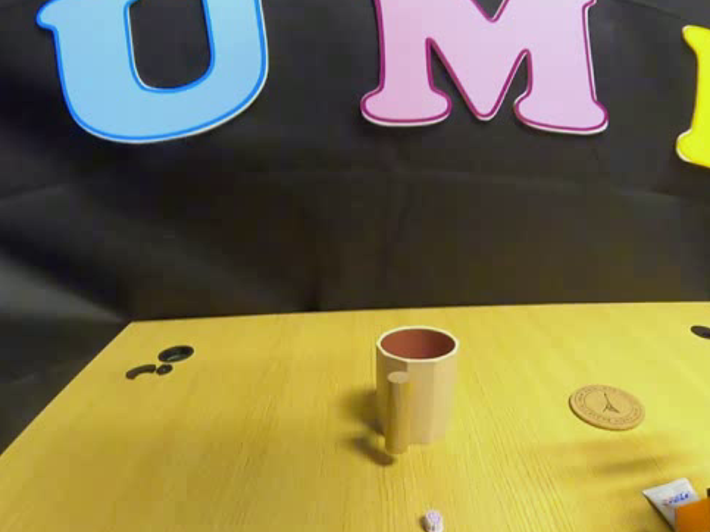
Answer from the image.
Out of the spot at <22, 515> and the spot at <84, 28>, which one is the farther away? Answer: spot at <84, 28>
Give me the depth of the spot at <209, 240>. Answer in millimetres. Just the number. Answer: 703
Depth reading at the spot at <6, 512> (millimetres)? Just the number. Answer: 290
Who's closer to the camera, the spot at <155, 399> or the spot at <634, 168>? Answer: spot at <155, 399>
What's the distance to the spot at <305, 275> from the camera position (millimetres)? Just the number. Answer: 742
